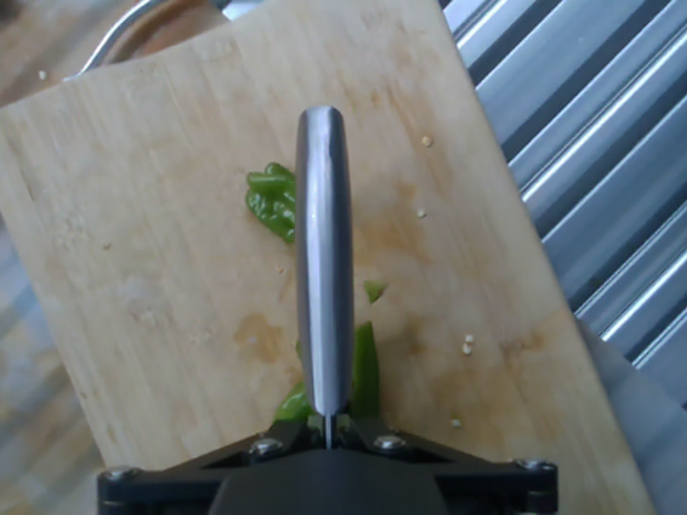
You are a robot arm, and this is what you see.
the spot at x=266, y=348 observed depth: 31.4 centimeters
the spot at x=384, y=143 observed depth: 31.4 centimeters
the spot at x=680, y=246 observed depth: 33.3 centimeters
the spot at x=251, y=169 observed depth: 31.4 centimeters
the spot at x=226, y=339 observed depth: 31.4 centimeters
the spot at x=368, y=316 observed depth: 31.3 centimeters
